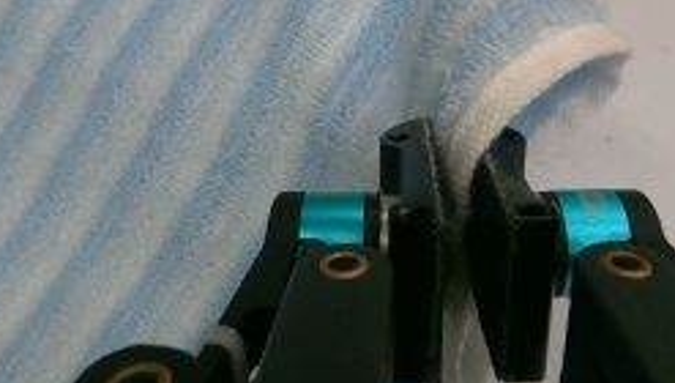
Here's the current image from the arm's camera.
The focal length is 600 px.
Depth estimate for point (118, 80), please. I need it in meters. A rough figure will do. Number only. 0.14
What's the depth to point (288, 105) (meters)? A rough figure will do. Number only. 0.12
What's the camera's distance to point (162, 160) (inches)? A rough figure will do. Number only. 5
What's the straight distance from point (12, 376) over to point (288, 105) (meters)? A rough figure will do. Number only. 0.07
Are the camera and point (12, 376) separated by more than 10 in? no
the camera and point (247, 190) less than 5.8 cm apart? no
